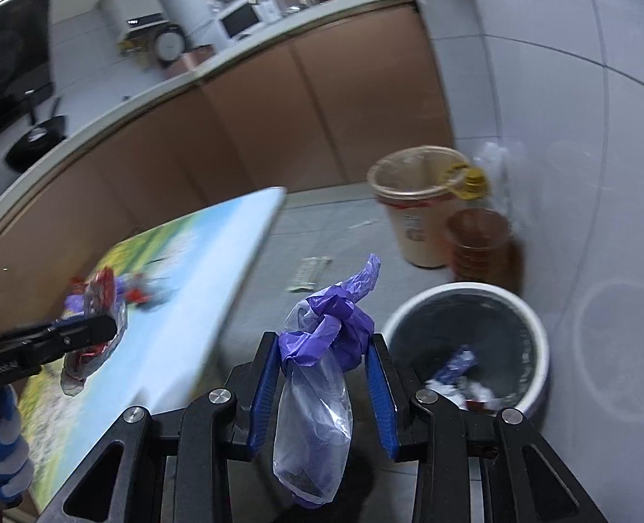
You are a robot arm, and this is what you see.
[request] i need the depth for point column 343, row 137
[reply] About 1.028 m.
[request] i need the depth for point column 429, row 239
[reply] About 0.720 m.
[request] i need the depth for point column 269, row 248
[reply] About 1.191 m.
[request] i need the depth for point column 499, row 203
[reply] About 0.699 m.
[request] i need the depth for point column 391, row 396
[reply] About 0.077 m.
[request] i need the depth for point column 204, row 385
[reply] About 0.225 m.
